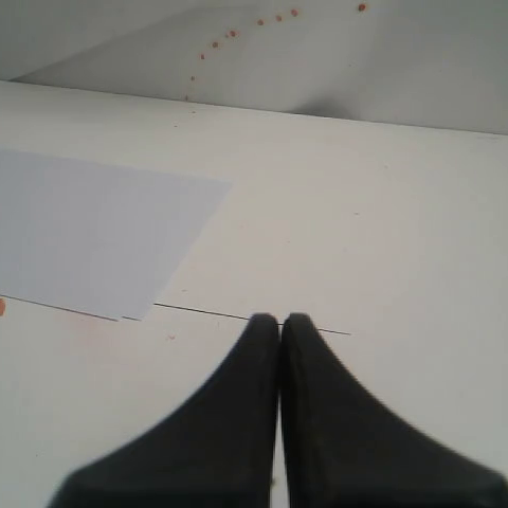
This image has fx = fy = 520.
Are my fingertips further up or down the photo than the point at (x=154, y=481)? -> up
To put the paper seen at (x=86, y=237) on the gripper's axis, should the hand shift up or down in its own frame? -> down
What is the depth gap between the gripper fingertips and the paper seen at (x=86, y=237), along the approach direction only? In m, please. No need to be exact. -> 0.33
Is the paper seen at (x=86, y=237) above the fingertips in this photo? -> yes
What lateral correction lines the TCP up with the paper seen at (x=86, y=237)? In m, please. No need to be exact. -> 0.16 to the left
